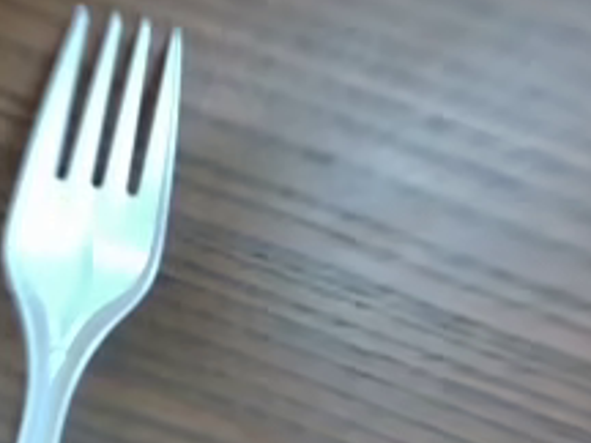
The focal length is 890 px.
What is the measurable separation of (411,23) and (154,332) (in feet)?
0.250

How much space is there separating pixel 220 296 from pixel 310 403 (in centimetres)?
2.8

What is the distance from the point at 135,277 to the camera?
0.155 meters

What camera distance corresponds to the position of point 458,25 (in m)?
0.176

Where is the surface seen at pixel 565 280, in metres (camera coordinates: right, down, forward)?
(0.050, 0.011, 0.188)

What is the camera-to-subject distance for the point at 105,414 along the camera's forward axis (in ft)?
0.564

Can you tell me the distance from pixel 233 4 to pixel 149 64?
1.9cm

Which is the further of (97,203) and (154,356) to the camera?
(154,356)

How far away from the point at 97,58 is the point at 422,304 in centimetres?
7.9

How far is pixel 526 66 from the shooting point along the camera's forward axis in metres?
0.180

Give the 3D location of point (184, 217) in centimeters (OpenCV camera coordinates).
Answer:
(-2.2, -0.1, 17.0)

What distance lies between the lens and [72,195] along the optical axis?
15.2cm

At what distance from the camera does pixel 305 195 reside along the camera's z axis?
6.86 inches

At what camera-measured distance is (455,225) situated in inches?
7.16

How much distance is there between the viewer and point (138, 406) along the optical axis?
0.568 ft

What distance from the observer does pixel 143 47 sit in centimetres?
16.1

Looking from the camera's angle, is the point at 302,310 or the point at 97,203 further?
the point at 302,310

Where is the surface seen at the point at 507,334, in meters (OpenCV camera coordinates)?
(0.039, 0.022, 0.187)

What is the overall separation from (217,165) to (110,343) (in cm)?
4.0
